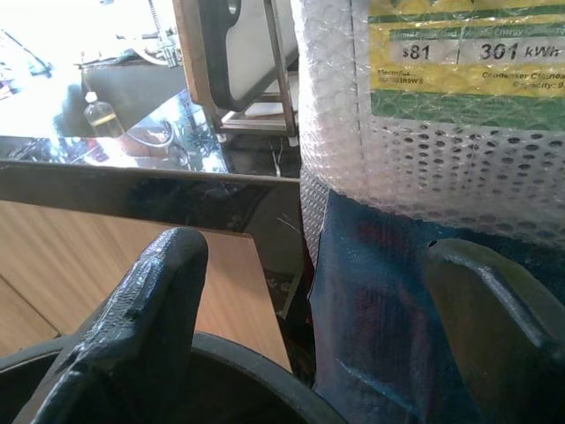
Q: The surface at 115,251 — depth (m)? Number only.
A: 0.664
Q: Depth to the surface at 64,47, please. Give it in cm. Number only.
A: 96.3
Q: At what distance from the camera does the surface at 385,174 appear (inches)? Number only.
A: 7.8
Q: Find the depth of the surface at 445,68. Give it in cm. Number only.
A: 14.3
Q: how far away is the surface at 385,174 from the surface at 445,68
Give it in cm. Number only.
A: 6.7
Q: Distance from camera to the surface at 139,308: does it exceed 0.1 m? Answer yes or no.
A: No.
